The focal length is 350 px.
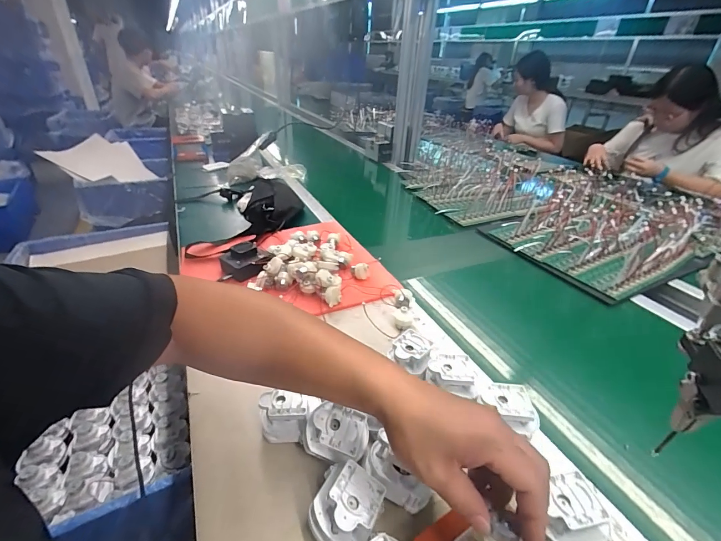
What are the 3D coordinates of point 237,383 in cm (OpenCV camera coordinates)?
(-16.1, 14.9, 45.6)

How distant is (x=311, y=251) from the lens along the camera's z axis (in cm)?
69.2

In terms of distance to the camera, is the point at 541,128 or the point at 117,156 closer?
the point at 117,156

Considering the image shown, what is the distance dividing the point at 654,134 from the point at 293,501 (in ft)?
6.28

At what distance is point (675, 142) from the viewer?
1375 mm

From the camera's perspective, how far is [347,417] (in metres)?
0.37

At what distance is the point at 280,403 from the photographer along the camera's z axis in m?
0.40

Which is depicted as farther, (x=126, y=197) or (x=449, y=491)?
(x=126, y=197)

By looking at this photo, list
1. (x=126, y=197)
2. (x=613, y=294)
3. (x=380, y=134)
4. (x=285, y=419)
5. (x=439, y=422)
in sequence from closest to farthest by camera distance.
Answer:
(x=439, y=422) < (x=285, y=419) < (x=613, y=294) < (x=380, y=134) < (x=126, y=197)

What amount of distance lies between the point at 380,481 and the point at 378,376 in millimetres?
129

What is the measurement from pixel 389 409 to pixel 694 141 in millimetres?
1746

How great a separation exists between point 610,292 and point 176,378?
2.974 feet

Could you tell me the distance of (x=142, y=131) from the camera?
2404 millimetres

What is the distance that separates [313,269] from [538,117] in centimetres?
215.1

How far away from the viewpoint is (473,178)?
1.11 m

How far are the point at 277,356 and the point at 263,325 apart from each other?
1.28 inches

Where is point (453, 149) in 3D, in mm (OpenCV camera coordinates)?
(325, -422, 1215)

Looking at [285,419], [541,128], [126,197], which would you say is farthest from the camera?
[541,128]

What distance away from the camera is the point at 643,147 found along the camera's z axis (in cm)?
148.2

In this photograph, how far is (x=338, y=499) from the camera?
0.30 metres

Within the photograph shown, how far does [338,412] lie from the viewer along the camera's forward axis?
0.37m

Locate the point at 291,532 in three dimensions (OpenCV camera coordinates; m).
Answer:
(-0.064, 0.244, 0.323)

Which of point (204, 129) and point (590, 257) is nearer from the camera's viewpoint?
point (590, 257)
